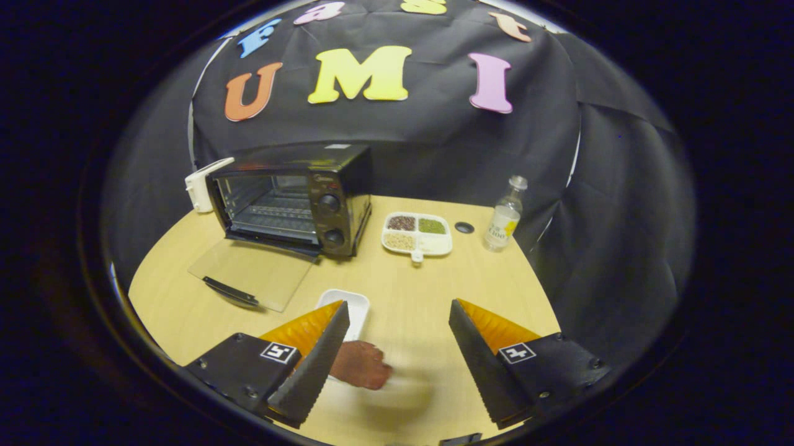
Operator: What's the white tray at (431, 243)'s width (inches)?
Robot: Approx. 6.0 inches.
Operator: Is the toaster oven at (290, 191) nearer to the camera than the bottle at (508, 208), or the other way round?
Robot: The bottle.
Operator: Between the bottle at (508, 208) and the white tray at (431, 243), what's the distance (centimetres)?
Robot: Approx. 18.2 centimetres.
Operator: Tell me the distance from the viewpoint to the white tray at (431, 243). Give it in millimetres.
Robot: Approx. 411 millimetres.
